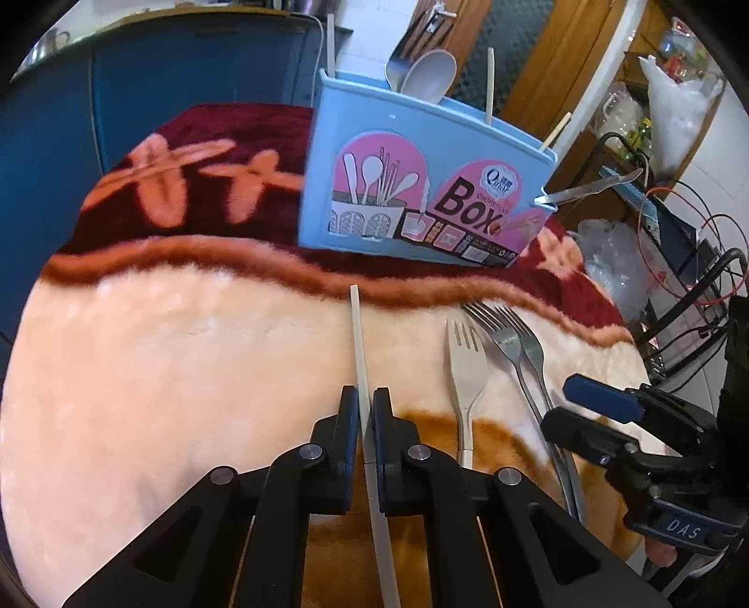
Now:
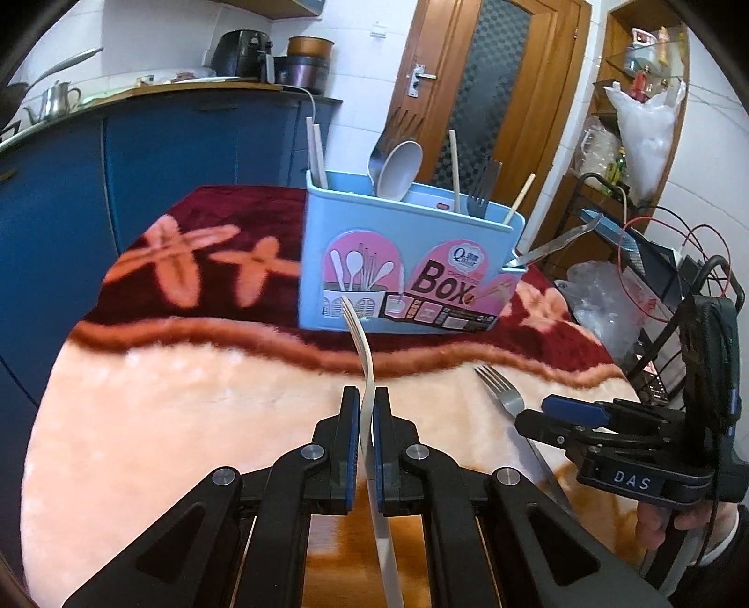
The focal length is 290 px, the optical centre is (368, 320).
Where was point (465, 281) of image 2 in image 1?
[494, 208]
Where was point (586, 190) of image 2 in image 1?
[606, 149]
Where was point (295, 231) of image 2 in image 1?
[298, 146]
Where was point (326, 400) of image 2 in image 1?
[328, 331]
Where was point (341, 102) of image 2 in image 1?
[351, 31]
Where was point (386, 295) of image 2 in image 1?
[405, 212]
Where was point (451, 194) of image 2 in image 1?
[482, 115]
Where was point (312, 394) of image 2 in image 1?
[312, 323]
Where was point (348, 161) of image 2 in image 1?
hidden
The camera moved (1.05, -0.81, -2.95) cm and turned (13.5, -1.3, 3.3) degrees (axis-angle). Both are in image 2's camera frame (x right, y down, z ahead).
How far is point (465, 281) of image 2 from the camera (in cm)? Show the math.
In image 1: (494, 208)
Lens distortion: too large to triangulate
Depth: about 20.7 cm
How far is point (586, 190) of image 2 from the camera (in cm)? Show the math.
In image 1: (606, 149)
Lens distortion: too large to triangulate
Depth: about 79.7 cm
